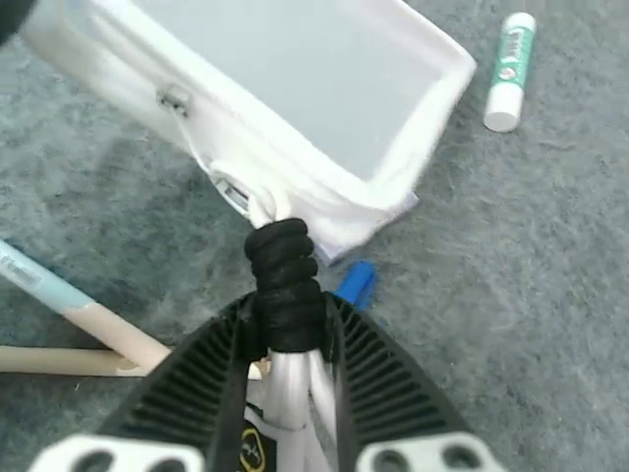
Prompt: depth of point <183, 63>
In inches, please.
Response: The camera is 5.3 in from point <183, 63>.

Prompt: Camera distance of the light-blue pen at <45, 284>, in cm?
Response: It's about 21.3 cm away.

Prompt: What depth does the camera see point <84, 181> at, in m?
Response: Approximately 0.232 m.

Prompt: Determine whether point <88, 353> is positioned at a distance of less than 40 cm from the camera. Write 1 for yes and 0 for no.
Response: 1

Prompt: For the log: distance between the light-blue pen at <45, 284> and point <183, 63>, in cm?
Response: They're about 14.2 cm apart.

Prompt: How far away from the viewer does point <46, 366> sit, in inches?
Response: Maybe 8.0 in.

